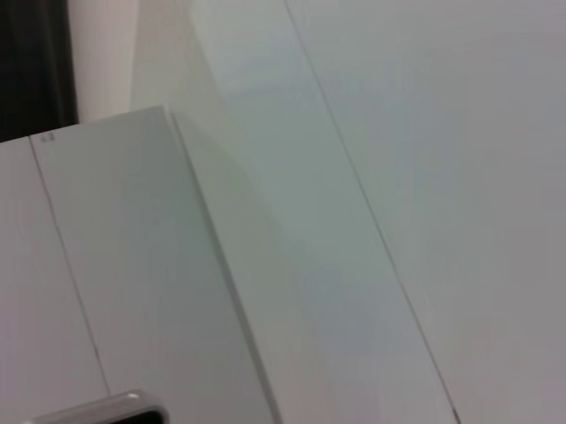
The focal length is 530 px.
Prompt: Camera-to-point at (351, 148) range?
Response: around 65.8 centimetres

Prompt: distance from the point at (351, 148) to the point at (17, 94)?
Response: around 384.4 centimetres

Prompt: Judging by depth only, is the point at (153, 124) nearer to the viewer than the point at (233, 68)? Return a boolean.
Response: false

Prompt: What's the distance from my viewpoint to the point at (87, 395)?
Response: around 128.3 centimetres

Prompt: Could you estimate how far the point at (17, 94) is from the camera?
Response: around 384.3 centimetres

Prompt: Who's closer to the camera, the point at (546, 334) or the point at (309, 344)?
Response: the point at (546, 334)

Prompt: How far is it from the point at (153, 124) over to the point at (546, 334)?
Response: around 123.5 centimetres

